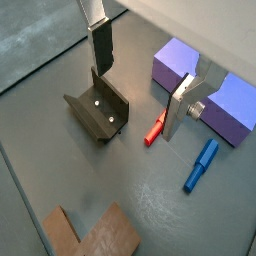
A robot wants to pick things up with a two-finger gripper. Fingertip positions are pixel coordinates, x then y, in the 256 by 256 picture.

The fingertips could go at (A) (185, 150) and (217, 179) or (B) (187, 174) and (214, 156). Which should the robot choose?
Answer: A

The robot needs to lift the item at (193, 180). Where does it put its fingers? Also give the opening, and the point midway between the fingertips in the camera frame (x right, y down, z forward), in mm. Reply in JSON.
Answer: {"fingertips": [[190, 157], [210, 176]], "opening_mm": 45, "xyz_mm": [148, 58, 307]}

